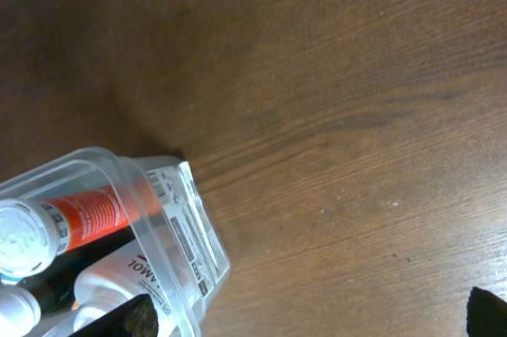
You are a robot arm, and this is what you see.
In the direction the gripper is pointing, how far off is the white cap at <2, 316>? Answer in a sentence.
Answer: The fingertips would come level with the white cap at <2, 316> after a forward move of 2.6 inches.
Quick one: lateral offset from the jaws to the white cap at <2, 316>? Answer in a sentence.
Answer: The lateral move that lines the hand up with the white cap at <2, 316> is 6.4 inches to the left.
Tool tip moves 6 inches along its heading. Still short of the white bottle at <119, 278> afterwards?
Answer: No
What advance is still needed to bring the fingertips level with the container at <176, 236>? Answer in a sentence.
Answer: The fingertips would come level with the container at <176, 236> after a forward move of 4.2 inches.
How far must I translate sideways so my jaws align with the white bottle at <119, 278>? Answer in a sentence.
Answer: With respect to the gripper tips, the lateral displacement of the white bottle at <119, 278> is 4.0 inches to the left.
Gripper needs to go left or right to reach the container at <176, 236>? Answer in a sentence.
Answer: For alignment with the container at <176, 236>, the direction of travel is left.
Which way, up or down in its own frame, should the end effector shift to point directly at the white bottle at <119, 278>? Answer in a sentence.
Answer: For pointing at the white bottle at <119, 278>, the required vertical shift in the gripper's frame is down.
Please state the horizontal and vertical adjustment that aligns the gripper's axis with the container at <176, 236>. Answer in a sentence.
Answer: The in-plane displacement from the gripper axis to the container at <176, 236> amounts to 3.0 inches to the left and 1.7 inches down.
